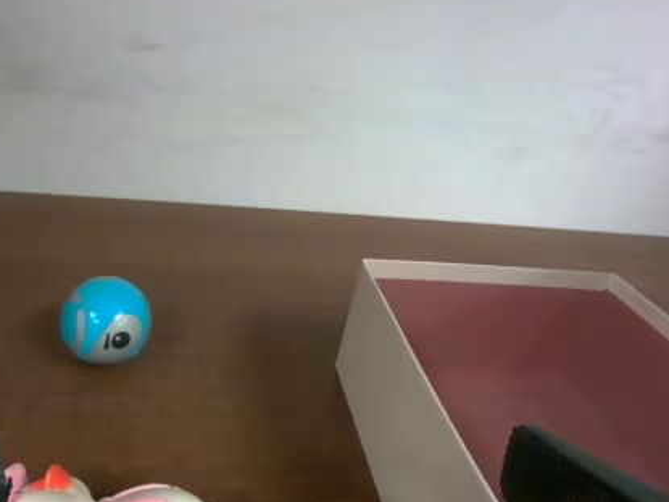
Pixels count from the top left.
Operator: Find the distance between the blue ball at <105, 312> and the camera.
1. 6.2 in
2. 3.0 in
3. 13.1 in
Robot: 3. 13.1 in
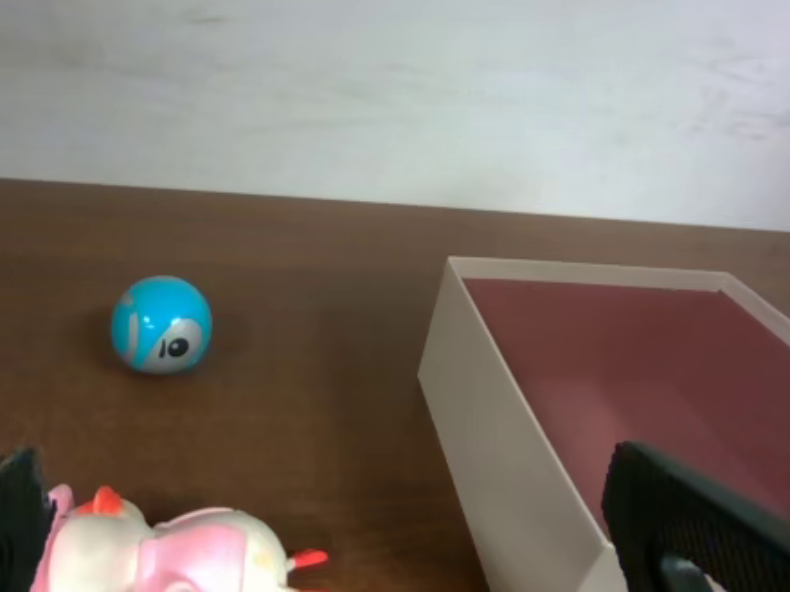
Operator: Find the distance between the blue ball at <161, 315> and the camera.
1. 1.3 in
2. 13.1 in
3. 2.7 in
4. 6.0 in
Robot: 2. 13.1 in
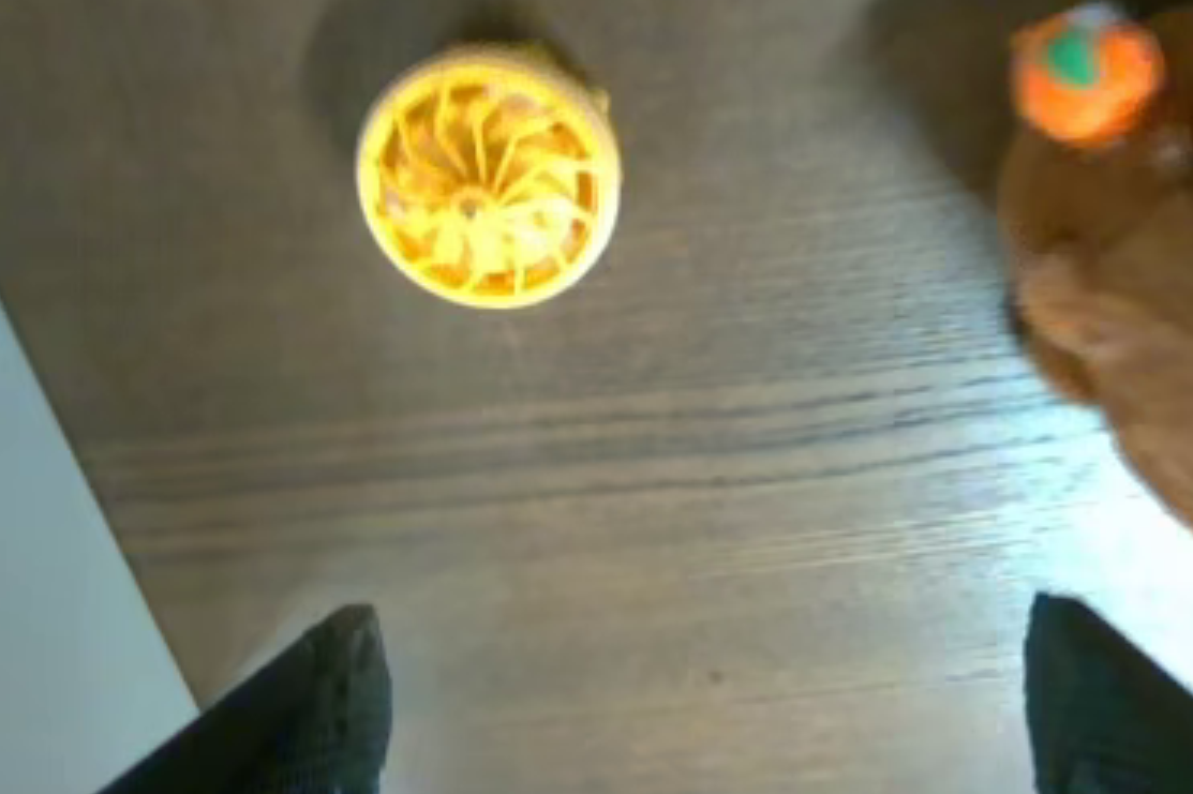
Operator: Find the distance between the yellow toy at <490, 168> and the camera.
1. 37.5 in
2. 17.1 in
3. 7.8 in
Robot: 3. 7.8 in
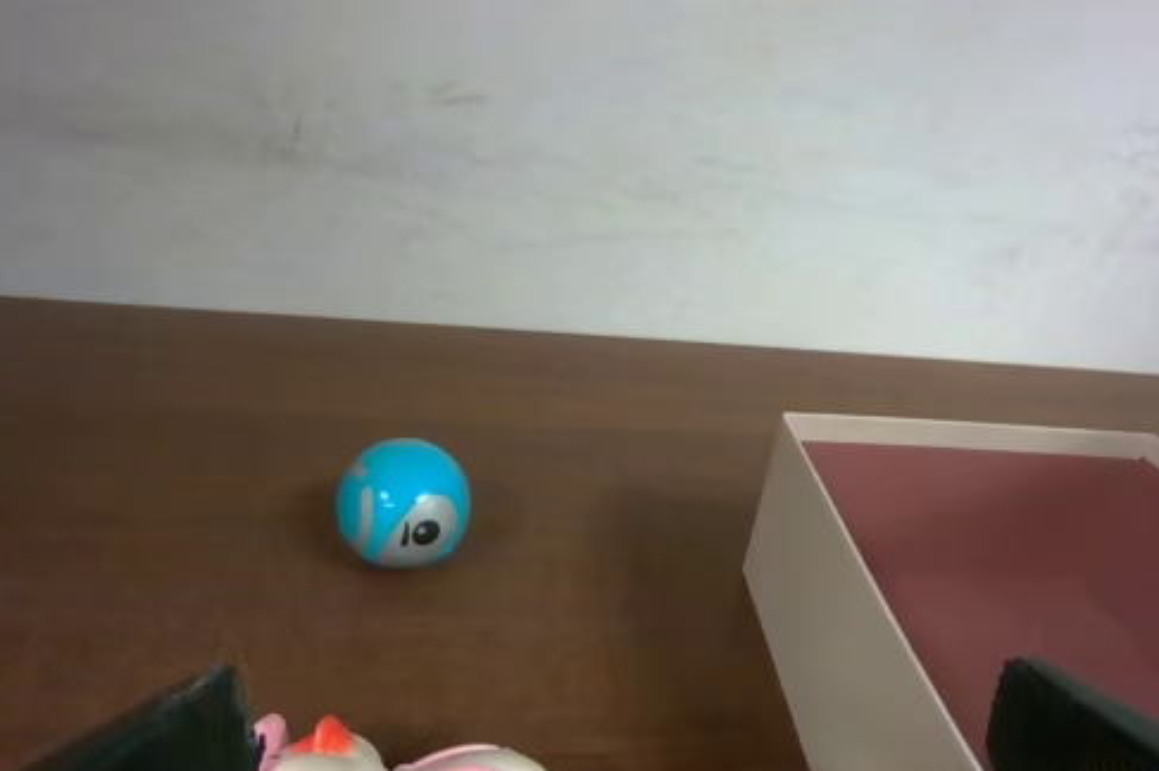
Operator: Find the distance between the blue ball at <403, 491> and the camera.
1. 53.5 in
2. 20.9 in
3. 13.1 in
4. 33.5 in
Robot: 3. 13.1 in
